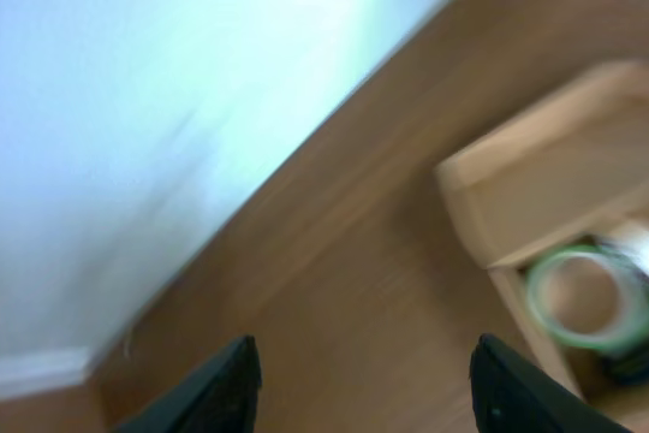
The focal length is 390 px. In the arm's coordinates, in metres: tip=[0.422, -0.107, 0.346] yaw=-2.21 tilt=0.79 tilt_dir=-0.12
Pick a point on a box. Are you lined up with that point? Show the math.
Box: at (602, 150)
Where the gripper would land if it went straight down: (517, 315)
Error right in the image ~ 0.085 m
Error up in the image ~ 0.147 m
Image right, in the arm's axes = (cos(yaw), sin(yaw)) = (cos(-2.21), sin(-2.21)) = (-0.597, -0.803)
Image up, in the arm's axes = (-sin(yaw), cos(yaw)) = (0.803, -0.597)
Move = error right * image right + error up * image up = 0.085 * (-0.597, -0.803) + 0.147 * (0.803, -0.597) = (0.067, -0.156) m
Target = tip + move = (0.422, -0.107) + (0.067, -0.156) = (0.489, -0.263) m
Distance to move = sqrt(0.067**2 + (-0.156)**2) = 0.170 m
Lined up (within 0.02 m)? 0.170 >= 0.02, so no
